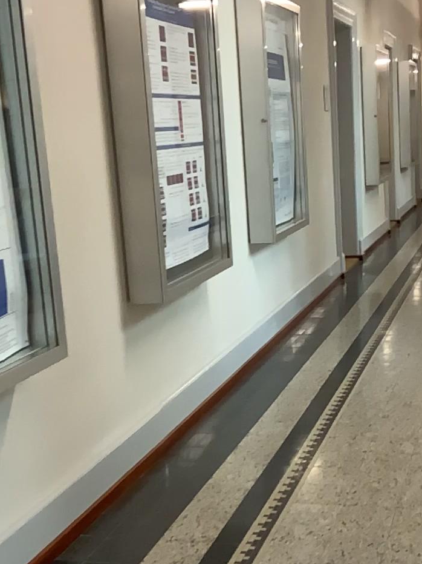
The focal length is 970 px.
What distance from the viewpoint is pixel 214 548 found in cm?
331

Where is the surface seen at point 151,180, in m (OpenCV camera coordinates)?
(-0.25, -0.42, 4.10)

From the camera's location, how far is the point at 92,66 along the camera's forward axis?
3682 millimetres

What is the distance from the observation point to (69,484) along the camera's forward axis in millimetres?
3541

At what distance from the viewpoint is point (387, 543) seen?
3253mm

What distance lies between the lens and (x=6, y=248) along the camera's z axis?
298 cm

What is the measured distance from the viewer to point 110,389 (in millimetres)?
3859

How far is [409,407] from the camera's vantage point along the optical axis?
4.78 m

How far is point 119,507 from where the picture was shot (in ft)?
12.4

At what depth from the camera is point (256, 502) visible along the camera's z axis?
3684 millimetres
